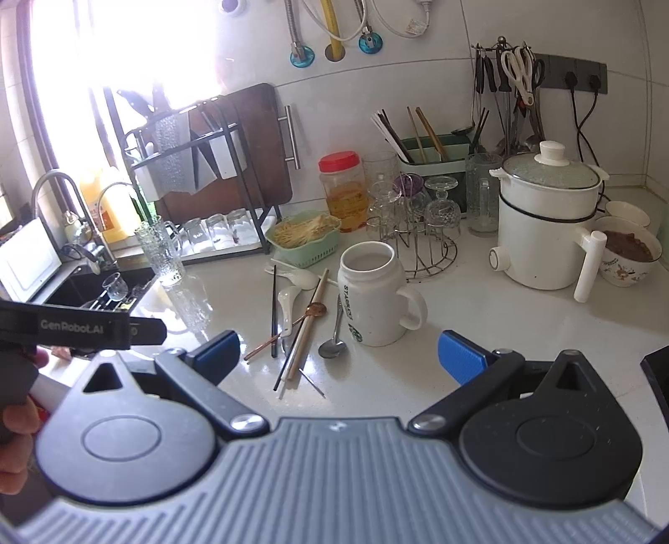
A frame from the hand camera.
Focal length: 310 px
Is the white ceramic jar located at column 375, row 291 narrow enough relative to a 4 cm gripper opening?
no
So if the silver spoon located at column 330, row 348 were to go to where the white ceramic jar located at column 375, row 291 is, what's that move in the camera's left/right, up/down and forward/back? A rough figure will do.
right by 5 cm, up by 9 cm, back by 6 cm
